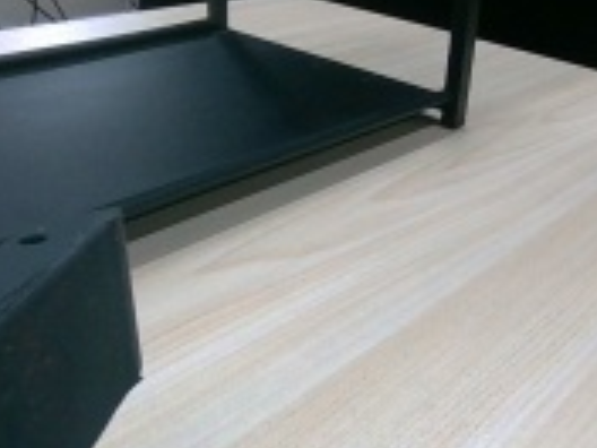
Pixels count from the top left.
[INFO] camera range to the surface at (351,368): 205mm.
[INFO] viewer distance to the surface at (245,110): 369mm.
[INFO] nearer of the surface at (422,378) and the surface at (442,100): The surface at (422,378).
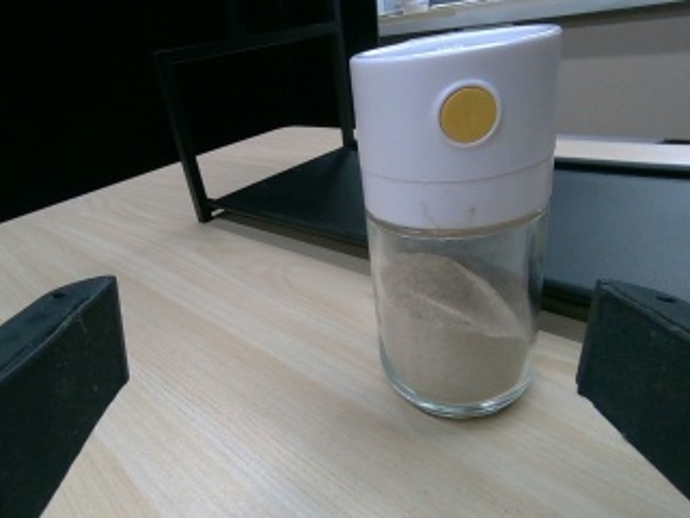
[INFO] camera range to the surface at (436,141): 124mm.
[INFO] viewer distance to the surface at (591,430): 160mm.
[INFO] nearer of the surface at (529,165) and the surface at (164,331): The surface at (529,165).
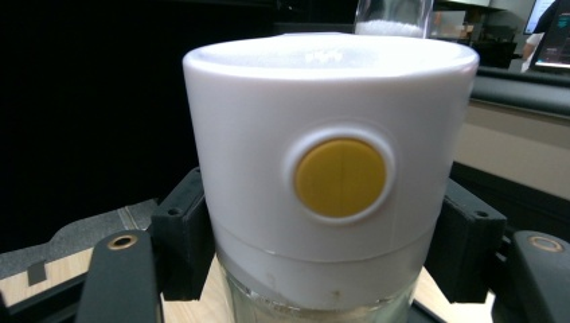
[INFO] camera range to the surface at (211,39): 1366mm.
[INFO] viewer distance to the surface at (508,174): 1341mm.
[INFO] nearer of the surface at (472,147) and the surface at (553,131): The surface at (553,131).
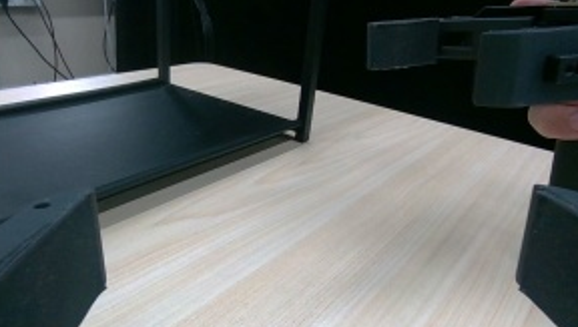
[INFO] camera range to the surface at (516,145): 431mm.
[INFO] viewer distance to the surface at (562,169): 236mm.
[INFO] nearer of the surface at (153,301) and the surface at (372,161): The surface at (153,301).
